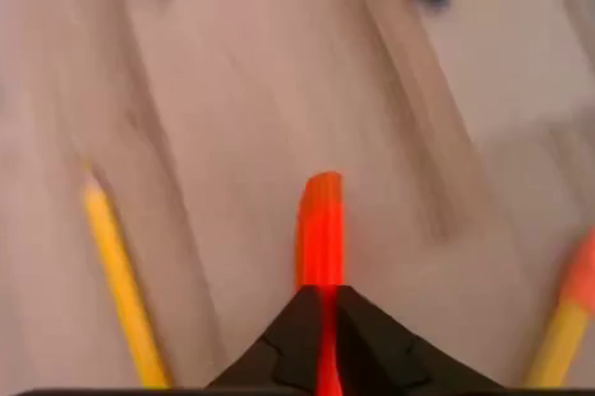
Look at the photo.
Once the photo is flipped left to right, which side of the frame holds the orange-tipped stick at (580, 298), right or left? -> Left.
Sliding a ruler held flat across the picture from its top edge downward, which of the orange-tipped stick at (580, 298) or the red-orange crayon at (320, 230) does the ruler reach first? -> The red-orange crayon.
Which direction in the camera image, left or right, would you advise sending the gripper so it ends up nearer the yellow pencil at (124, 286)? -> Left.
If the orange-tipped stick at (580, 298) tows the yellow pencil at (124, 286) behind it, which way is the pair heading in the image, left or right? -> Right.
